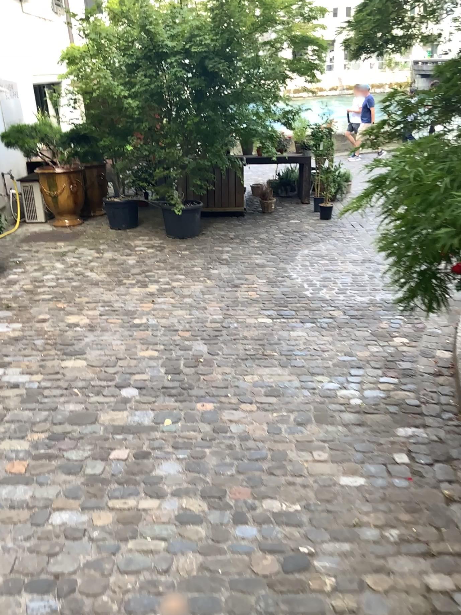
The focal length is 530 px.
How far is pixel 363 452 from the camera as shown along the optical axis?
2543 millimetres

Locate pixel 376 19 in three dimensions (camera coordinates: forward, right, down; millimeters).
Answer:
(1603, 441, -872)

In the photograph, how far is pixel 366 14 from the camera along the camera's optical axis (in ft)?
5.20

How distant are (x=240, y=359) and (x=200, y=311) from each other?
86cm

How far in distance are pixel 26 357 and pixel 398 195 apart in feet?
9.16

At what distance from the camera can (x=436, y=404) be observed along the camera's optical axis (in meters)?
2.95

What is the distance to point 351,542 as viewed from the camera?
2.01 metres

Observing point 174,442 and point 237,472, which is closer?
point 237,472

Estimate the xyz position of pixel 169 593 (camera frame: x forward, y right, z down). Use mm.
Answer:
(1782, -200, 942)

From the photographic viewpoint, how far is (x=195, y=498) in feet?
7.33

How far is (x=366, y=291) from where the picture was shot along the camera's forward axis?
181 inches

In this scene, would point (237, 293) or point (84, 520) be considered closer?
point (84, 520)

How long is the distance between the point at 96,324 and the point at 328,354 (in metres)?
1.69

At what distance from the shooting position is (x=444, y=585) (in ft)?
6.00

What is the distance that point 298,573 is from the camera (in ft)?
6.14

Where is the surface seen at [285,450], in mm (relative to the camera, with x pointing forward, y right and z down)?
(2554, 262, 676)

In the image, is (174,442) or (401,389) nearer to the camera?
(174,442)

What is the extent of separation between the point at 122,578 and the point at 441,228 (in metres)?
1.52

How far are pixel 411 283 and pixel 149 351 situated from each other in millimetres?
2256

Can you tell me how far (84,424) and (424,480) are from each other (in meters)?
1.64

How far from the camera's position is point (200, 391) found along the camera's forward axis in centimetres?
304

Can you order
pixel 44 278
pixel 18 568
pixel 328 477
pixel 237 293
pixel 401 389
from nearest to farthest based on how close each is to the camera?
pixel 18 568 → pixel 328 477 → pixel 401 389 → pixel 237 293 → pixel 44 278

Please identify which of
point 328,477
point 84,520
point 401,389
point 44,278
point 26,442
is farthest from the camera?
point 44,278
